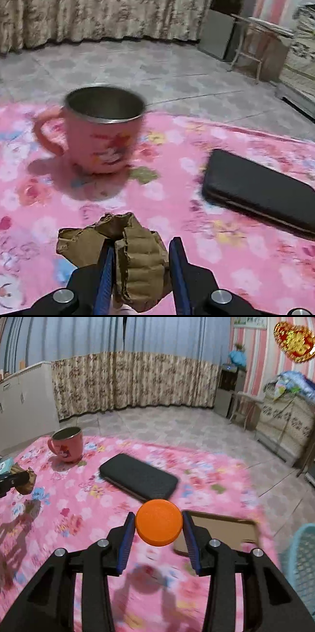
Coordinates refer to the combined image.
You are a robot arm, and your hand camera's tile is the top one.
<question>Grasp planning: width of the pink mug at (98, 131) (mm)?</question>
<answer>75 millimetres</answer>
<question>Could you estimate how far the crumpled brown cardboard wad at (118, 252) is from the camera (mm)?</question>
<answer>105 millimetres</answer>
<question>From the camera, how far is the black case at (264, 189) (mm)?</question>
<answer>269 millimetres</answer>
